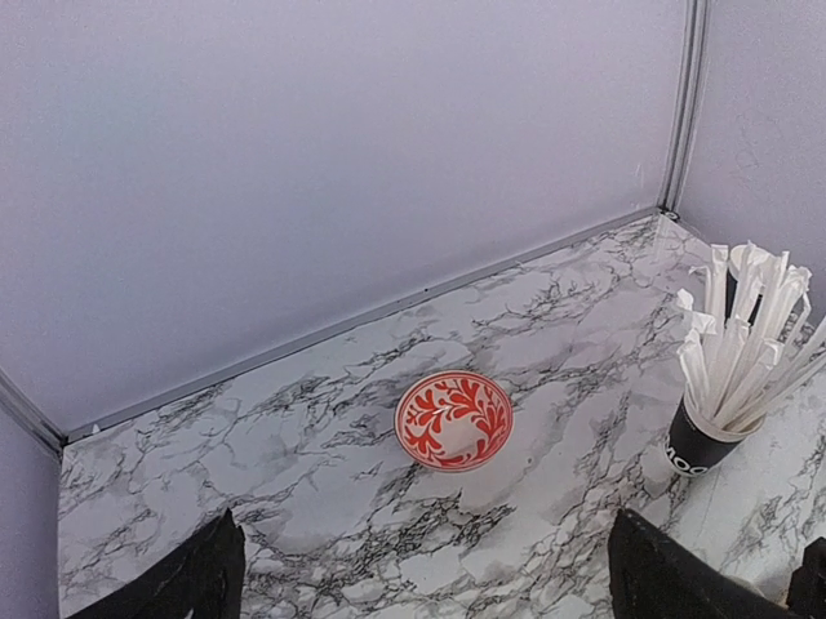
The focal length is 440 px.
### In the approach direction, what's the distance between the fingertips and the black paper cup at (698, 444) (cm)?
20 cm along the approach axis.

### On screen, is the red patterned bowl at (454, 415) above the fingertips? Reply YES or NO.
YES.

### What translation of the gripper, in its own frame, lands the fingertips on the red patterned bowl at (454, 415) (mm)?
Shift 34 mm right, 201 mm down and 314 mm forward.

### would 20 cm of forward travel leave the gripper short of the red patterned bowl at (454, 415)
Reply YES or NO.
YES.

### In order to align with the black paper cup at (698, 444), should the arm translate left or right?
Should be right.

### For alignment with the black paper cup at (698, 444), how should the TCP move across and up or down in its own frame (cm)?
The alignment correction needed for the black paper cup at (698, 444) in the end effector's frame is 26 cm right and 16 cm down.

